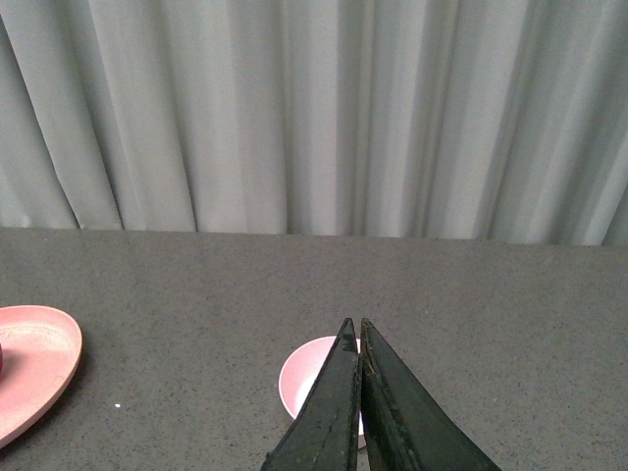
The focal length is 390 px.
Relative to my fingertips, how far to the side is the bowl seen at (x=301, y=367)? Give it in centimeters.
Should be 2.3 centimeters left.
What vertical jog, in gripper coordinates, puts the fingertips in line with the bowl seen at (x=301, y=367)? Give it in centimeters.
Go 26.3 centimeters down.
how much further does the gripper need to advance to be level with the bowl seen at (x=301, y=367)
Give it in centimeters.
Around 22.3 centimeters forward.
